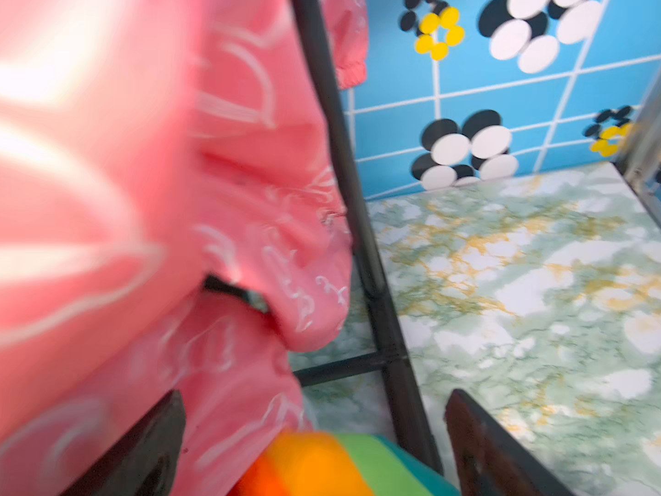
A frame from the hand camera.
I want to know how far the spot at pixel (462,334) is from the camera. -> approx. 15.4 in
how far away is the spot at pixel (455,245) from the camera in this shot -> approx. 17.9 in
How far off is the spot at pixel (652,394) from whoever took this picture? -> approx. 13.0 in
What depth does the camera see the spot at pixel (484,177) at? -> approx. 20.5 in
